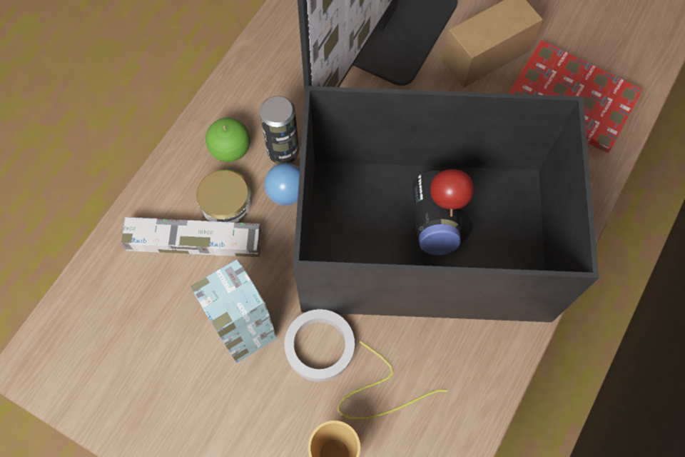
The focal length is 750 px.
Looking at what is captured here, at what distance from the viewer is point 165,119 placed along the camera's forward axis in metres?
2.203

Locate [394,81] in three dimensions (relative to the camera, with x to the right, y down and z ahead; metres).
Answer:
(0.088, -0.251, 1.279)

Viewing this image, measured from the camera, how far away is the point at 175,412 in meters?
1.084

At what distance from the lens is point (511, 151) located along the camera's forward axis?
3.829 feet

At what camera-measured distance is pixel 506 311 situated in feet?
3.577

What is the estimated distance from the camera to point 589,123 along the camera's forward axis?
1242mm

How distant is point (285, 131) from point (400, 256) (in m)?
0.262

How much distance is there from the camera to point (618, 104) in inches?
49.40

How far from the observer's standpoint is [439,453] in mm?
1065

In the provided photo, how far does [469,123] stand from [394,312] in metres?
0.299

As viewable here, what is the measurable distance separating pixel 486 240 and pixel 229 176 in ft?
1.368

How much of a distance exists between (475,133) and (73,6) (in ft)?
5.582

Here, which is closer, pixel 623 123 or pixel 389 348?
pixel 389 348

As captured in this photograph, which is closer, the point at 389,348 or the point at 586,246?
the point at 586,246

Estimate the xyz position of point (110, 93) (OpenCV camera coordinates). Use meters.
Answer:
(-0.689, -0.402, 2.235)

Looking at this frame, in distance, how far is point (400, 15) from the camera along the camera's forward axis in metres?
1.328

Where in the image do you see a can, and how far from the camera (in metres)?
(224,196), 1.171 metres

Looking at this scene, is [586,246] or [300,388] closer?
[586,246]
